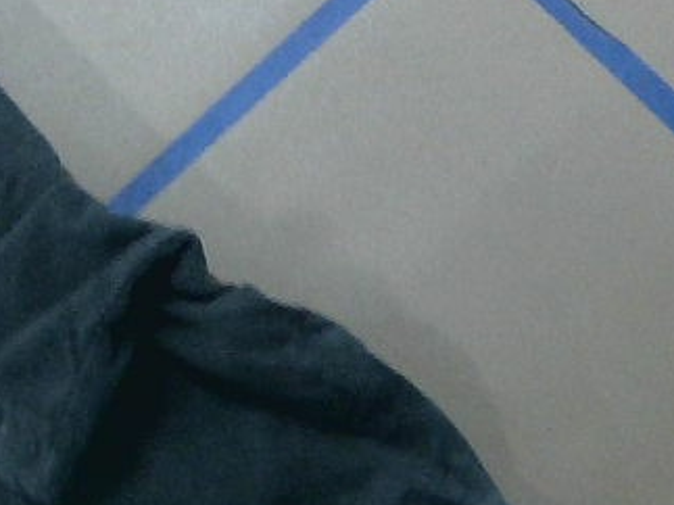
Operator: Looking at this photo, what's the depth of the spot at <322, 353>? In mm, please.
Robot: Approximately 291 mm.
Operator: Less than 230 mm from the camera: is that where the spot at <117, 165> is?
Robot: no
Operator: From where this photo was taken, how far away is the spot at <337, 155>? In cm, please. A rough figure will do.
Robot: It's roughly 31 cm from the lens.
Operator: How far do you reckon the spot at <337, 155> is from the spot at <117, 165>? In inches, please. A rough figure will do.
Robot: They're about 3 in apart.
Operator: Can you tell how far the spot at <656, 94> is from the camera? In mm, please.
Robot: Roughly 305 mm from the viewpoint.
